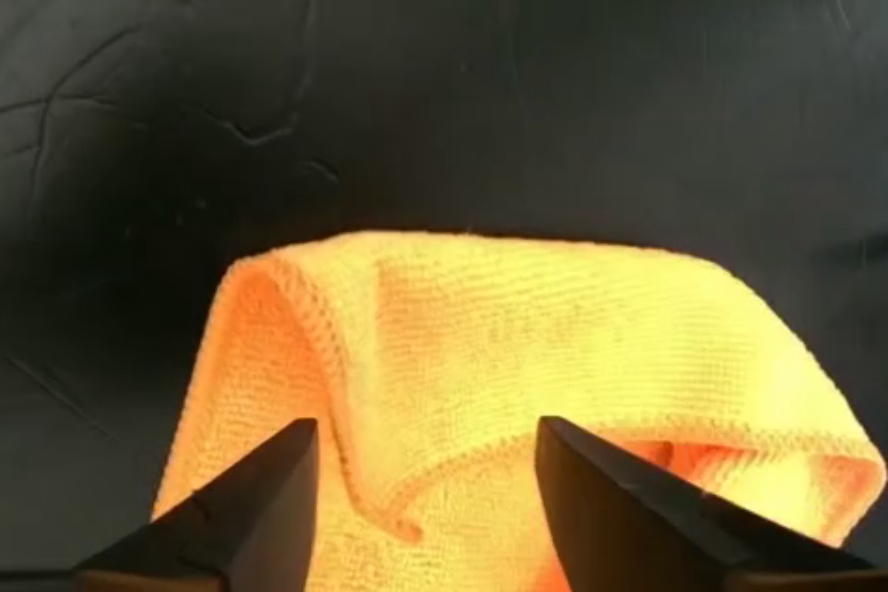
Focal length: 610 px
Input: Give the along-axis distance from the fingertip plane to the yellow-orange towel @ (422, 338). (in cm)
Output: 0.8
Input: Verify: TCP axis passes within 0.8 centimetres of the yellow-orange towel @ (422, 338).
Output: Nope
